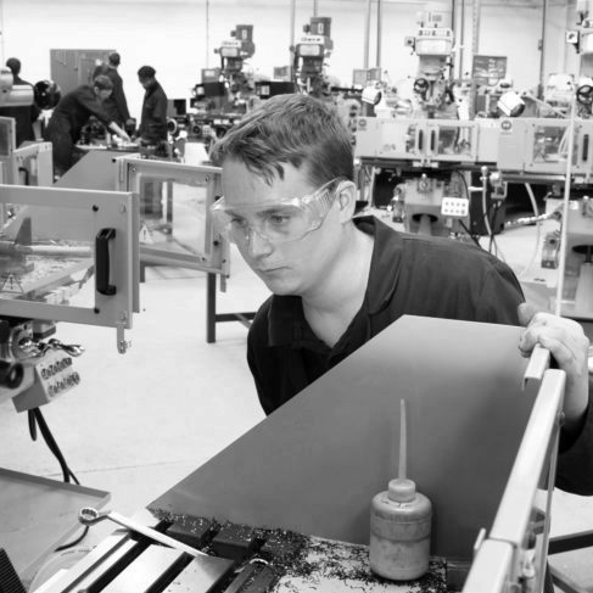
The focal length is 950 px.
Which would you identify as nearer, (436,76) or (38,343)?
(38,343)

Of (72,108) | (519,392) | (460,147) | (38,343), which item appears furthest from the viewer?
(72,108)

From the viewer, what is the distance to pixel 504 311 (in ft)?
5.05

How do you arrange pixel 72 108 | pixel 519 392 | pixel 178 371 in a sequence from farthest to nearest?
1. pixel 72 108
2. pixel 178 371
3. pixel 519 392

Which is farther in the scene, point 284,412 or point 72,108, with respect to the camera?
point 72,108

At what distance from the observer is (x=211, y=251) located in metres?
2.81

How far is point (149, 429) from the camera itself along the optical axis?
3.64 meters

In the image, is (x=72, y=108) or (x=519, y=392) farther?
(x=72, y=108)

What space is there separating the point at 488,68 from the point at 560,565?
588cm

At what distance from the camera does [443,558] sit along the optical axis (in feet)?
4.05

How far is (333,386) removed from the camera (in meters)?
1.21

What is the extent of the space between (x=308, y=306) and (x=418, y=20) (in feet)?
15.0

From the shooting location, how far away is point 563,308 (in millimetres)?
5136

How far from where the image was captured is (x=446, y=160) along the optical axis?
214 inches

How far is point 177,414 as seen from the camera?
3801mm

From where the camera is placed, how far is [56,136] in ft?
21.9

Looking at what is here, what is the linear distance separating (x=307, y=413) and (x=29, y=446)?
2.47 meters

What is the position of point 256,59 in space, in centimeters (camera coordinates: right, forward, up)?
(-51, 1202, 300)

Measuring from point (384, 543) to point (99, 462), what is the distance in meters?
2.33

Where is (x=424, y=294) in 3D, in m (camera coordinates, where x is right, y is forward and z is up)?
(0.21, 1.56, 0.00)

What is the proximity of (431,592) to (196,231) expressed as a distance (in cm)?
616

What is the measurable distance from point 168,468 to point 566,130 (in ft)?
9.09

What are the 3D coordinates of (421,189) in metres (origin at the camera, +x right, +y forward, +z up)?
(0.73, 5.58, 0.63)
